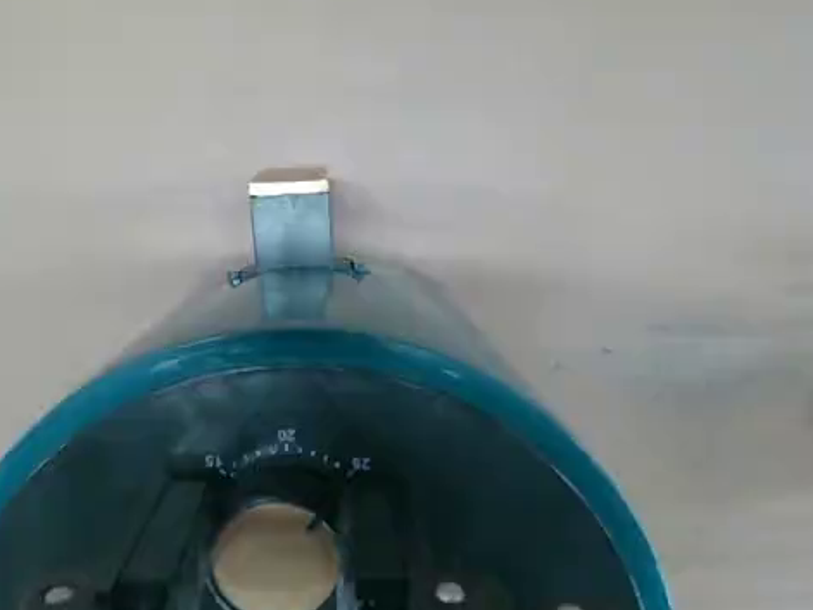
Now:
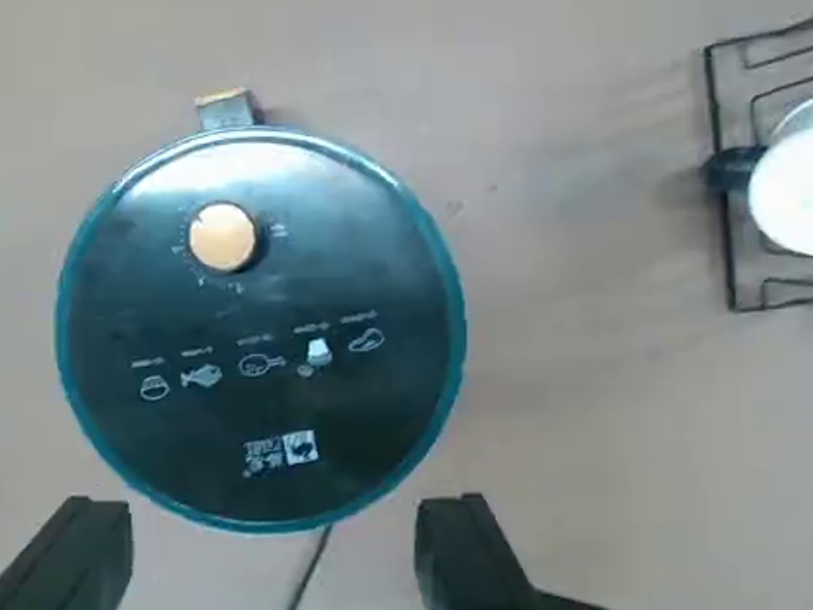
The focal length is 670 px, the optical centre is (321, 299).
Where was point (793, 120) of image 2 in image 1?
out of view
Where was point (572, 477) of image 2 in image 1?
out of view
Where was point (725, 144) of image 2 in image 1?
out of view
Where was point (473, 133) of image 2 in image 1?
[600, 278]
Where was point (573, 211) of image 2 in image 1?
[703, 405]
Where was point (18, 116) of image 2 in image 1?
out of view
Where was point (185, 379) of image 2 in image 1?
out of view
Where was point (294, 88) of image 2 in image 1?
[378, 165]
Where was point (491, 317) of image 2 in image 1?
hidden
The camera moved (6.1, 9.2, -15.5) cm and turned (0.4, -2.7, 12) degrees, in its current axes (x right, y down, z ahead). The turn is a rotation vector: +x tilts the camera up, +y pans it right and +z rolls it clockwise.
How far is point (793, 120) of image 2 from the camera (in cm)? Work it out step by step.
Match in image 1: out of view, so can't triangulate
Estimated depth ≈ 46.4 cm
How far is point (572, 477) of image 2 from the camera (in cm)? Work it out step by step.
Match in image 1: out of view, so can't triangulate
Estimated depth ≈ 60.4 cm
